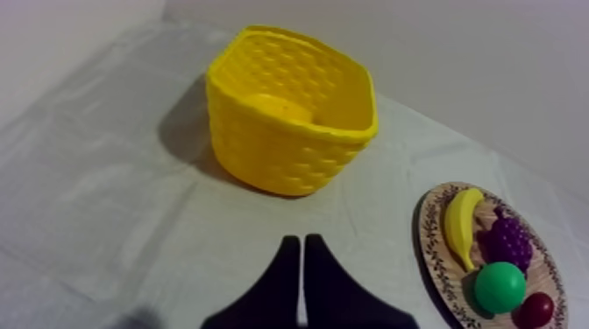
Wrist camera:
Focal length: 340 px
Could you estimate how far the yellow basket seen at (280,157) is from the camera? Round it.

About 36 cm.

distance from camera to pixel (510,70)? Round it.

About 60 cm.

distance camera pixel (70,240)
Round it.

About 28 cm.

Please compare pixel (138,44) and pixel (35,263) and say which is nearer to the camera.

Pixel (35,263).

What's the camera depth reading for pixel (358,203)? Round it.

About 43 cm.

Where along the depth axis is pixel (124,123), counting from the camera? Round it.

About 42 cm.

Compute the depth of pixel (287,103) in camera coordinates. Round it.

About 54 cm.

